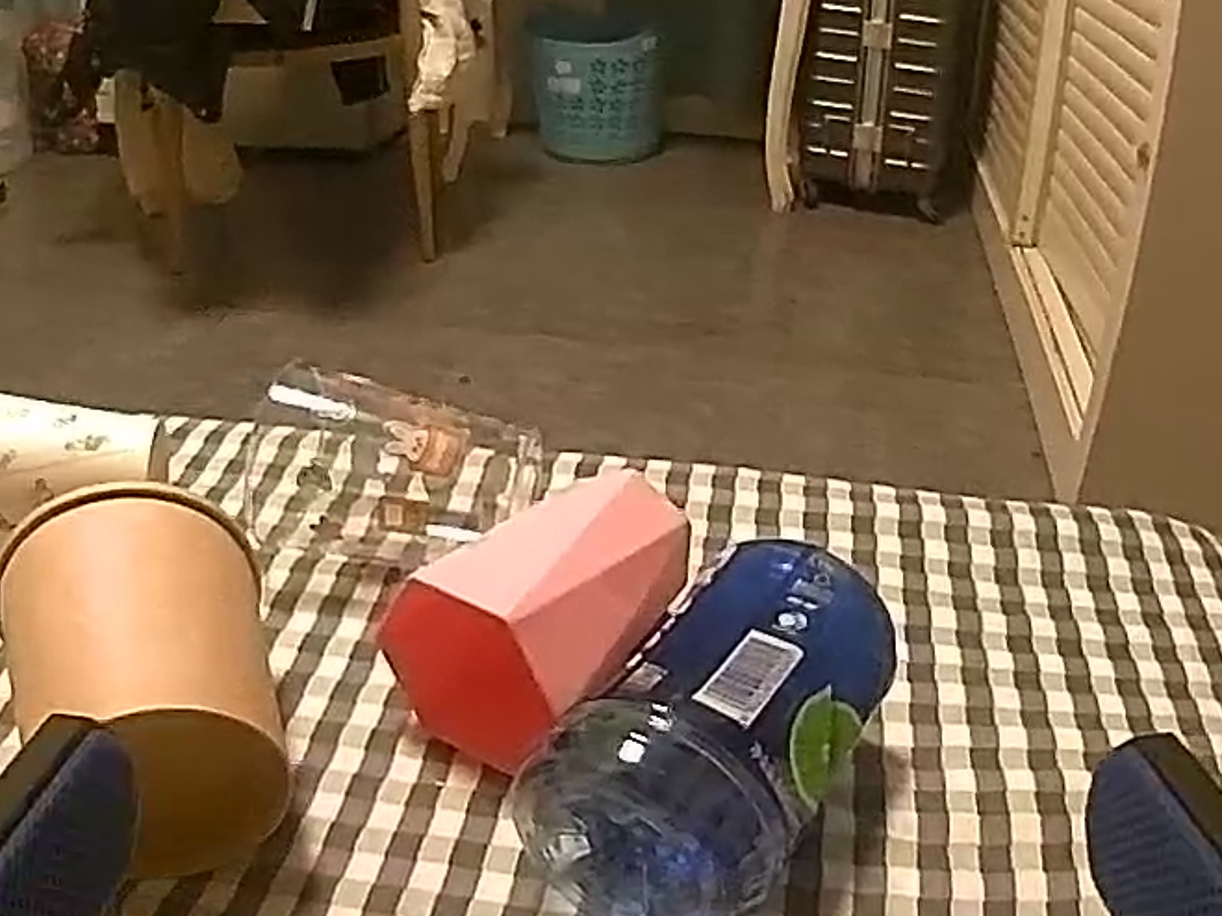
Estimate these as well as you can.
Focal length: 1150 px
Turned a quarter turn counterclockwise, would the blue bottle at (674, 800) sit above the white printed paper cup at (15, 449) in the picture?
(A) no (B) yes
B
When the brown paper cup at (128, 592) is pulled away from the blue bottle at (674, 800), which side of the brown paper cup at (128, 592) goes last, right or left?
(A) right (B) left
A
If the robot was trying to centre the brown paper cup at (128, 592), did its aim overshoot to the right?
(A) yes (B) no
A
